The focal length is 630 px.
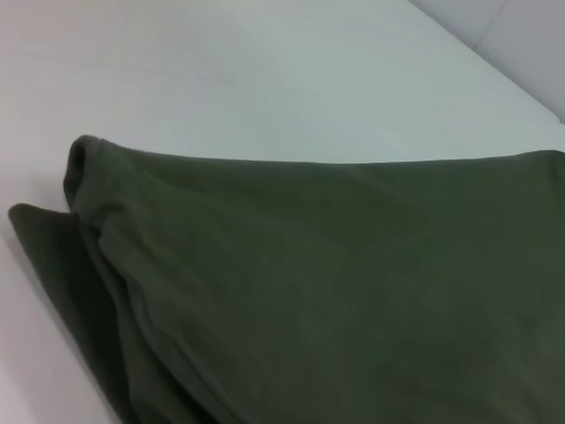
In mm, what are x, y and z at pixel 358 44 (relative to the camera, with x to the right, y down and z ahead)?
(89, -196, 732)

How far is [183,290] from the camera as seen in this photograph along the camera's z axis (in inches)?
10.45

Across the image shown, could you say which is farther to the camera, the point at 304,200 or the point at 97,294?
the point at 304,200

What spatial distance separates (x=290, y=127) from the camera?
473 millimetres

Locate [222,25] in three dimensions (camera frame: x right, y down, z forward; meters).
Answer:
(-0.055, -0.173, 0.582)

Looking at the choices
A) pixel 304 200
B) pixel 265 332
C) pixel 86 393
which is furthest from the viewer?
pixel 304 200

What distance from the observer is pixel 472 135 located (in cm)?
65.1

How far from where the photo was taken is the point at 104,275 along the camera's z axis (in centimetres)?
26.3

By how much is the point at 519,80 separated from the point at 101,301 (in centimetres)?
83.7

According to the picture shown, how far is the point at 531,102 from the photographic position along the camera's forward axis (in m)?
0.889

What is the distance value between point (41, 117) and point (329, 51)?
0.385 m

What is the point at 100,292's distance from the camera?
0.261 meters

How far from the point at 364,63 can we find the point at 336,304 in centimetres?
43.5

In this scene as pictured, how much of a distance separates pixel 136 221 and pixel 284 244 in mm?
83

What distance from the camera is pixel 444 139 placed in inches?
23.72

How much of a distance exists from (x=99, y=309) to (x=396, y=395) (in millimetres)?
134

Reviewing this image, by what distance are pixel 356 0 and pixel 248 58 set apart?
42.0 centimetres

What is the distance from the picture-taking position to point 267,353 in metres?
0.262

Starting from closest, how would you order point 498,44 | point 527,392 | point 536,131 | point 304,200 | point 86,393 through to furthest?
point 86,393
point 527,392
point 304,200
point 536,131
point 498,44

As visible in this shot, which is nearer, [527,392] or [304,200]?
[527,392]

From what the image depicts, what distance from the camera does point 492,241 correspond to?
0.439 meters

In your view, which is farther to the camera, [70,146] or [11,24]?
[11,24]

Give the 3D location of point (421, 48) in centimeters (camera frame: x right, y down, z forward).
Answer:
(18.9, -22.2, 85.1)
